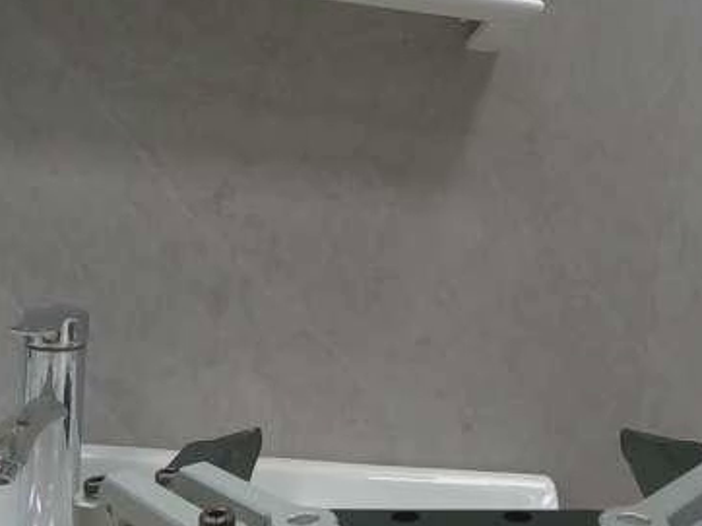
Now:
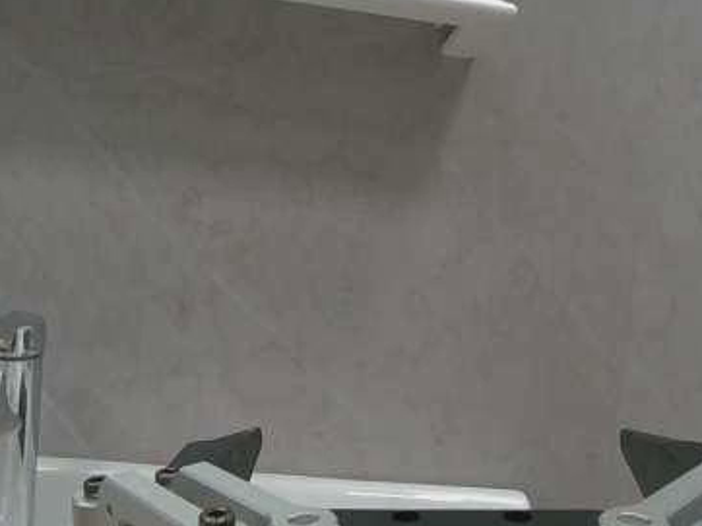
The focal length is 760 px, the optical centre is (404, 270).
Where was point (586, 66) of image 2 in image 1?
[609, 59]
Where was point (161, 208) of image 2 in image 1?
[195, 203]
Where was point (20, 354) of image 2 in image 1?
[65, 345]
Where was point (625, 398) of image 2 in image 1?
[648, 385]
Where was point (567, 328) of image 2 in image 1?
[591, 317]
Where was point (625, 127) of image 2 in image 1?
[648, 118]
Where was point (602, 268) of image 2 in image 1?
[625, 258]
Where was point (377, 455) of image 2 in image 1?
[406, 441]
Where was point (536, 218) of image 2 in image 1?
[560, 209]
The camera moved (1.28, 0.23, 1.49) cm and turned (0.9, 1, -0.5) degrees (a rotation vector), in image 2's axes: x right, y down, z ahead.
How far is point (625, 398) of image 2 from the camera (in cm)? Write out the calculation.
Same point in image 1: (648, 385)
Lens distortion: small
Without the rotation = (648, 385) rotated by (-0.9, -1, 0.5) degrees = (633, 399)
Parallax in x = 633 − 625 = 8 px, too small to triangulate
Depth ≈ 67.4 cm
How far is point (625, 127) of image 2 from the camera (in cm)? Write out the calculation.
Same point in image 1: (648, 118)
Lens distortion: small
Without the rotation = (648, 118) rotated by (-0.9, -1, 0.5) degrees = (634, 133)
Parallax in x = 634 − 625 = 9 px, too small to triangulate
Depth ≈ 66.1 cm
